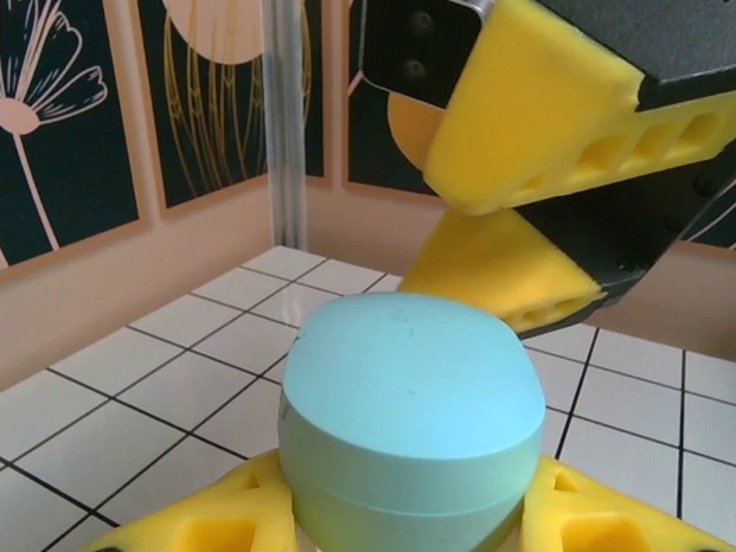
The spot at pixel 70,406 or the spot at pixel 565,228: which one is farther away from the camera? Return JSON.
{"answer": "spot at pixel 70,406"}
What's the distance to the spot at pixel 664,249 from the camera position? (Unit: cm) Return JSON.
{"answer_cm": 16.8}
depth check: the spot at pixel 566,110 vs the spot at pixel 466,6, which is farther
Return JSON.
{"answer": "spot at pixel 466,6"}
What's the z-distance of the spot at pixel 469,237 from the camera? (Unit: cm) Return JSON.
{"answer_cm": 16.9}
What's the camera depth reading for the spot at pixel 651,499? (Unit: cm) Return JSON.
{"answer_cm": 43.2}
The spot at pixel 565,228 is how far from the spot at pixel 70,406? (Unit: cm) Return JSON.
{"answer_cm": 50.9}
